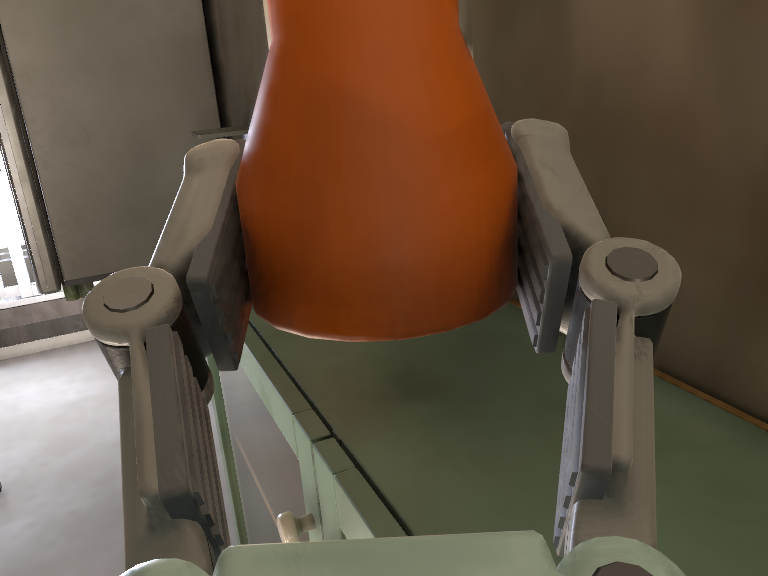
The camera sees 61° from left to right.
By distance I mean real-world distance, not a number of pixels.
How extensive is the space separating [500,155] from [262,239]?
0.044 m

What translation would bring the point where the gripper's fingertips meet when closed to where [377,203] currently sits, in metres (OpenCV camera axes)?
(0.000, 0.003, -0.034)

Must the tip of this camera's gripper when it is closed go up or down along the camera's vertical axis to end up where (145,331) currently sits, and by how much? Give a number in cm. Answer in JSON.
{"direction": "down", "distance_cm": 2.2}

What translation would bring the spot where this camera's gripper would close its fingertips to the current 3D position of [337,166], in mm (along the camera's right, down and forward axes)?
(-6, -3, -34)

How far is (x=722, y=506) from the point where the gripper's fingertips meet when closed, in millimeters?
362

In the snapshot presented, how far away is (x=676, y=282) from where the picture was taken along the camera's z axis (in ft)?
0.319

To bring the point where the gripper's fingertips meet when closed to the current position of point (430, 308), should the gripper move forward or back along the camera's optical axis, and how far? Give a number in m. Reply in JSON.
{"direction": "back", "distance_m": 0.027}

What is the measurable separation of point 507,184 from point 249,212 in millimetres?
45

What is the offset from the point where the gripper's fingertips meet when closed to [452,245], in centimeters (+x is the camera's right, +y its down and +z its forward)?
(1.2, 0.9, -2.9)

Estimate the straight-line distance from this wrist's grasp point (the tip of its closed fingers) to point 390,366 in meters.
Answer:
0.475

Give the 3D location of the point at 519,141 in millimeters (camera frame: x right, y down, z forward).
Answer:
(27, -29, 129)

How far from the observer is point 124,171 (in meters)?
1.874

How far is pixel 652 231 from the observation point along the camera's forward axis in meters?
0.537

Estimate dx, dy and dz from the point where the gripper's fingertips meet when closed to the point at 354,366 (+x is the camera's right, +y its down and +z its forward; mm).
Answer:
(-27, 89, 472)

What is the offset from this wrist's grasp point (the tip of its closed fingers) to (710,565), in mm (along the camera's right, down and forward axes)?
(177, 165, 215)

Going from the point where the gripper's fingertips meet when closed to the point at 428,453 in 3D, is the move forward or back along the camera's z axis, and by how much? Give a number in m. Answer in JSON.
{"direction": "forward", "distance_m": 0.332}

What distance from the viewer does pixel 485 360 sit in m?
0.600

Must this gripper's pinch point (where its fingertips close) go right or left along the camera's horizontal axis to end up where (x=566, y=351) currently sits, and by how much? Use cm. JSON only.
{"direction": "right", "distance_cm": 3.3}

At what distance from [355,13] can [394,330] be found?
2.00 inches

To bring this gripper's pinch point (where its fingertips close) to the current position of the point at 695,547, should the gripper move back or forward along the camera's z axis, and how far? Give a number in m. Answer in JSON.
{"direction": "forward", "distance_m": 0.228}
